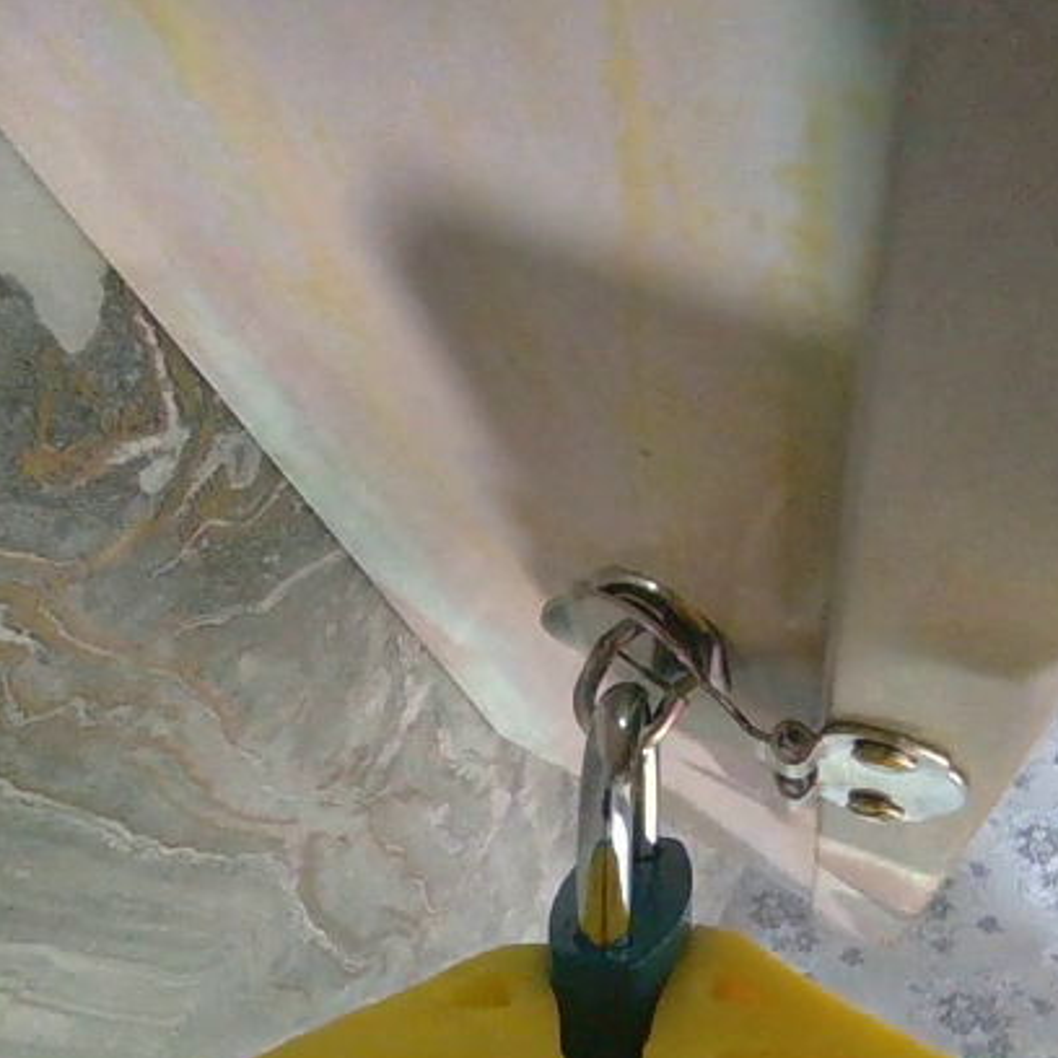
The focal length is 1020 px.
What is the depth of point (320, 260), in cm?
7.5
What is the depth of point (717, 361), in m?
0.062
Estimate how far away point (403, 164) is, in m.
0.061
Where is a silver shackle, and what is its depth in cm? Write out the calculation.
Position in the image: (621, 763)
Opposite edges: (612, 945), (624, 684)
Apparent size = sqrt((624 - 612)**2 + (945 - 684)**2) = 261 px
True size ~ 2.2 cm
Distance = focal length * true size / apparent size = 1020 * 2.2 / 261 = 8.6 cm
